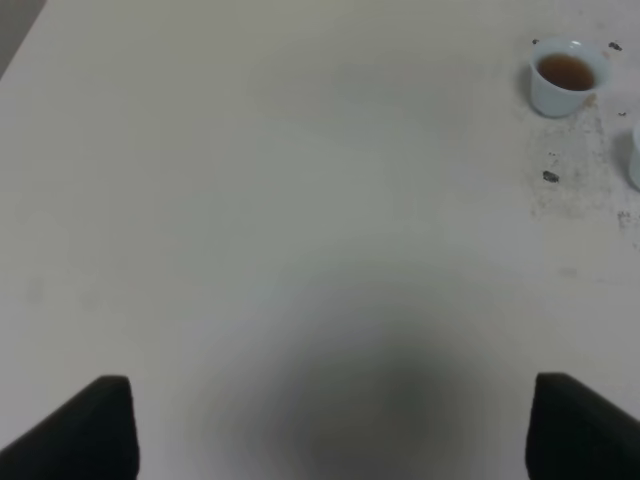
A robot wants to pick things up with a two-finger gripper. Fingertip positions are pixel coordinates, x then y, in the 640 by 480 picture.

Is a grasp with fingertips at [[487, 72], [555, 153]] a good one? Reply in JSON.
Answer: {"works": false, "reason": "slips"}

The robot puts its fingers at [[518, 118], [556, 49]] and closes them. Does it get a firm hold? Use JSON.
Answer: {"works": true}

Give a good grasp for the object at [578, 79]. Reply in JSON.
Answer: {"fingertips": [[522, 65], [599, 116]]}

